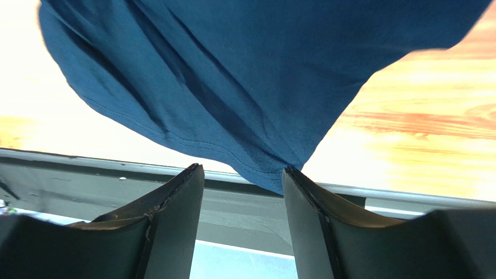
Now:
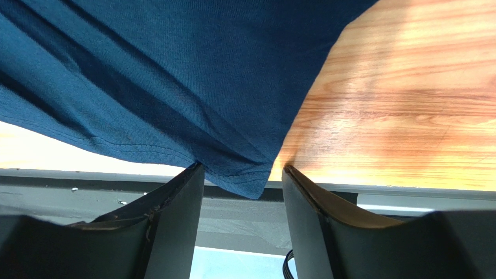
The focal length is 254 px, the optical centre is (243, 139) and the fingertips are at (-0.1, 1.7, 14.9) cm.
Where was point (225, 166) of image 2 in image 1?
[267, 164]
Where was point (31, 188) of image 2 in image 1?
[83, 175]
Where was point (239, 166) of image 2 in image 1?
[278, 165]
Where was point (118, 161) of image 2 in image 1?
[178, 154]
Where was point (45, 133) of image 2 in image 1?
[130, 127]
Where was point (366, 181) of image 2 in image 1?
[374, 185]
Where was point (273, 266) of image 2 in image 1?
[282, 269]
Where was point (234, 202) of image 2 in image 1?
[262, 198]
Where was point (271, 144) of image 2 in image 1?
[306, 149]
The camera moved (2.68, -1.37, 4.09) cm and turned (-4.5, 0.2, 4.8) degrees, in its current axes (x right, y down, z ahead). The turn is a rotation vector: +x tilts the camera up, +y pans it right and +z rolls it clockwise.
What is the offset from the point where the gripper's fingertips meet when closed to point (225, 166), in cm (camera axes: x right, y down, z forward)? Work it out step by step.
Match in image 1: (267, 164)
Lens distortion: small
Without the rotation = (267, 164) rotated by (4.5, -0.2, -4.8) degrees = (267, 142)
Shift in x = 267 - 225 = 42 px
Pixels from centre = 267 - 243 = 24 px
Depth = (focal length * move right - pixels from centre * move ahead) / shift = (254 * 2.68 - 24 * 4.09) / 42 = (680.72 - 98.16) / 42 = 582.56 / 42 = 13.9 cm
Right of the camera = (x - centre x) * depth / focal length = (225 - 243) * 13.9 / 254 = -1.0 cm
Down from the camera = (y - centre y) * depth / focal length = (166 - 139) * 13.9 / 254 = 1.5 cm
From the fingertips = (right, down, depth) - fingertips = (-1.0, 1.5, 13.9) - (-0.1, 1.7, 14.9) = (-0.9, -0.2, -1.0) cm
Between the fingers? maybe
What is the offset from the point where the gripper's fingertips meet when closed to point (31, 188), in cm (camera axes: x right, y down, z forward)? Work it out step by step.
Match in image 1: (83, 175)
Lens distortion: small
Without the rotation = (83, 175) rotated by (4.5, -0.2, -4.8) degrees = (86, 168)
Shift in x = 86 - 31 = 55 px
Pixels from centre = 86 - 243 = -157 px
Depth = (focal length * move right - pixels from centre * move ahead) / shift = (254 * 2.68 - (-157) * 4.09) / 55 = (680.72 - (-642.13)) / 55 = 1322.85 / 55 = 24.1 cm
Right of the camera ~ -20.4 cm
Down from the camera ~ 4.6 cm
From the fingertips = (right, down, depth) - fingertips = (-20.4, 4.6, 24.1) - (-0.1, 1.7, 14.9) = (-20.3, 2.9, 9.2) cm
Between the fingers? no
